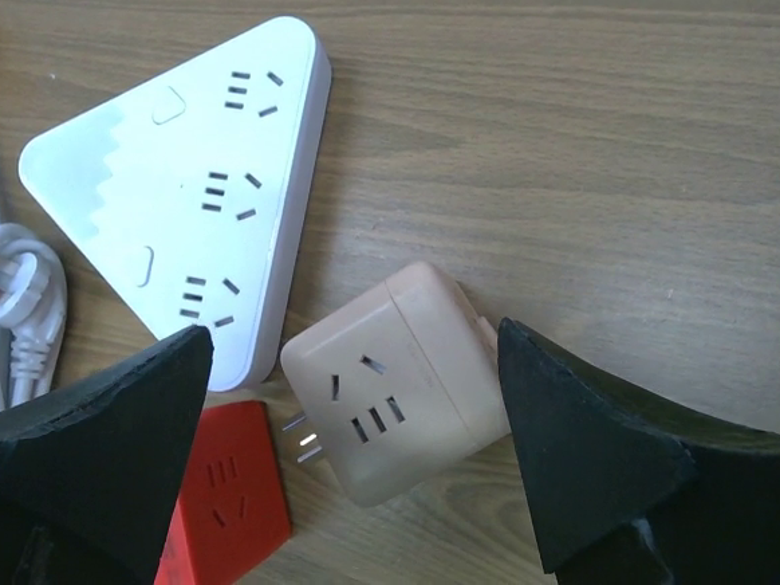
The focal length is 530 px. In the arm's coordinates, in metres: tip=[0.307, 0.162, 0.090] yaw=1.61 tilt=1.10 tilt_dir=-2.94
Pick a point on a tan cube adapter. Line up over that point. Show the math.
Tan cube adapter: pixel (402, 391)
Going straight down, the gripper lands at: (362, 337)
Gap right in the picture ~ 0.011 m
Gap up in the picture ~ -0.015 m
Picture right, in the arm's axes = (cos(yaw), sin(yaw)) = (cos(1.61), sin(1.61)) = (-0.039, 0.999)
Picture up, in the arm's axes = (-sin(yaw), cos(yaw)) = (-0.999, -0.039)
Move = gap right * picture right + gap up * picture up = 0.011 * (-0.039, 0.999) + (-0.015) * (-0.999, -0.039) = (0.015, 0.012) m
Target = tip + move = (0.307, 0.162) + (0.015, 0.012) = (0.322, 0.174) m
Length of the move = sqrt(0.015**2 + 0.012**2) = 0.019 m
Lined up before the move (within 0.02 m)? 0.019 < 0.02, so yes
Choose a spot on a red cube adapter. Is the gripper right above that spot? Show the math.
Red cube adapter: pixel (221, 505)
Going straight down, the gripper lands at: (362, 337)
Gap right in the picture ~ -0.056 m
Gap up in the picture ~ -0.054 m
Picture right, in the arm's axes = (cos(yaw), sin(yaw)) = (cos(1.61), sin(1.61)) = (-0.039, 0.999)
Picture up, in the arm's axes = (-sin(yaw), cos(yaw)) = (-0.999, -0.039)
Move = gap right * picture right + gap up * picture up = -0.056 * (-0.039, 0.999) + (-0.054) * (-0.999, -0.039) = (0.056, -0.054) m
Target = tip + move = (0.307, 0.162) + (0.056, -0.054) = (0.363, 0.108) m
Length of the move = sqrt(0.056**2 + (-0.054)**2) = 0.078 m
Lined up (within 0.02 m)? 0.078 >= 0.02, so no
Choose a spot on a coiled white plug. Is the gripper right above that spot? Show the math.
Coiled white plug: pixel (0, 293)
Going straight down, the gripper lands at: (362, 337)
Gap right in the picture ~ -0.172 m
Gap up in the picture ~ 0.025 m
Picture right, in the arm's axes = (cos(yaw), sin(yaw)) = (cos(1.61), sin(1.61)) = (-0.039, 0.999)
Picture up, in the arm's axes = (-sin(yaw), cos(yaw)) = (-0.999, -0.039)
Move = gap right * picture right + gap up * picture up = -0.172 * (-0.039, 0.999) + 0.025 * (-0.999, -0.039) = (-0.018, -0.173) m
Target = tip + move = (0.307, 0.162) + (-0.018, -0.173) = (0.289, -0.011) m
Length of the move = sqrt((-0.018)**2 + (-0.173)**2) = 0.174 m
Lined up (within 0.02 m)? 0.174 >= 0.02, so no
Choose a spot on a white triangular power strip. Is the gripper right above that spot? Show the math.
White triangular power strip: pixel (195, 196)
Going straight down, the gripper lands at: (362, 337)
Gap right in the picture ~ -0.074 m
Gap up in the picture ~ 0.058 m
Picture right, in the arm's axes = (cos(yaw), sin(yaw)) = (cos(1.61), sin(1.61)) = (-0.039, 0.999)
Picture up, in the arm's axes = (-sin(yaw), cos(yaw)) = (-0.999, -0.039)
Move = gap right * picture right + gap up * picture up = -0.074 * (-0.039, 0.999) + 0.058 * (-0.999, -0.039) = (-0.055, -0.076) m
Target = tip + move = (0.307, 0.162) + (-0.055, -0.076) = (0.252, 0.086) m
Length of the move = sqrt((-0.055)**2 + (-0.076)**2) = 0.094 m
Lined up (within 0.02 m)? 0.094 >= 0.02, so no
